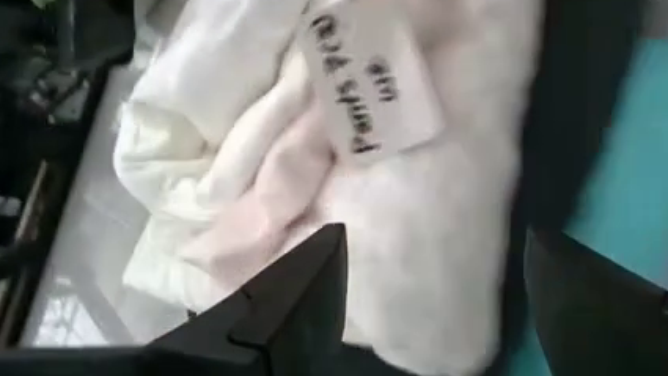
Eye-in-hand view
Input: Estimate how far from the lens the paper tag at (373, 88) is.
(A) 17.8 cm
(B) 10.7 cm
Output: (A) 17.8 cm
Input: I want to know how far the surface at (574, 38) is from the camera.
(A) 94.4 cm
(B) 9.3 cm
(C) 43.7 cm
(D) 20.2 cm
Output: (D) 20.2 cm
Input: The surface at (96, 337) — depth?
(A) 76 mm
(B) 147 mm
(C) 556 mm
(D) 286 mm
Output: (C) 556 mm
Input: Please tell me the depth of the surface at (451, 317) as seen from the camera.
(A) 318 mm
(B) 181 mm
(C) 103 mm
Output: (B) 181 mm
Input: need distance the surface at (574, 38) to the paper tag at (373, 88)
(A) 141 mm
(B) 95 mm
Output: (B) 95 mm
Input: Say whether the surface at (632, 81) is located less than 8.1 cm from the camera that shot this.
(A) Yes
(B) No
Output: (B) No
